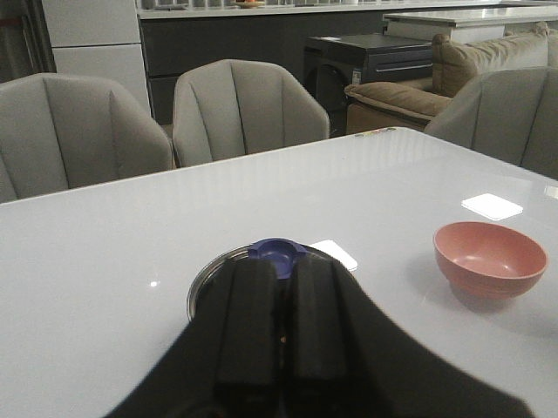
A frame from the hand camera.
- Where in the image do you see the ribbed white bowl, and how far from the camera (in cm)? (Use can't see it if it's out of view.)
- can't see it
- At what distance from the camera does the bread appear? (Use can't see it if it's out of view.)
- can't see it
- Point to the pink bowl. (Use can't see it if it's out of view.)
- <490, 258>
